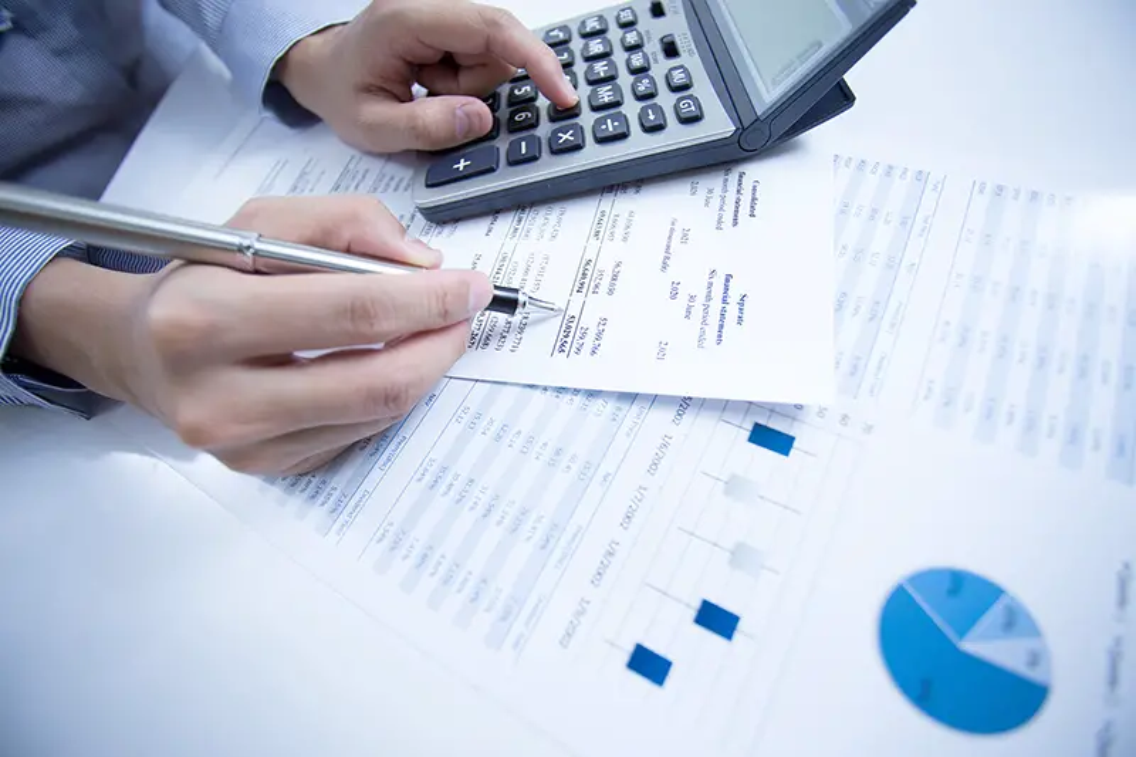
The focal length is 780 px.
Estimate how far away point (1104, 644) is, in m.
0.172
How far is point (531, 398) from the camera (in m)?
0.212
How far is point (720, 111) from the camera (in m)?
0.231
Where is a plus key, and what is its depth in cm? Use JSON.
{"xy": [463, 166], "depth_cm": 24.1}
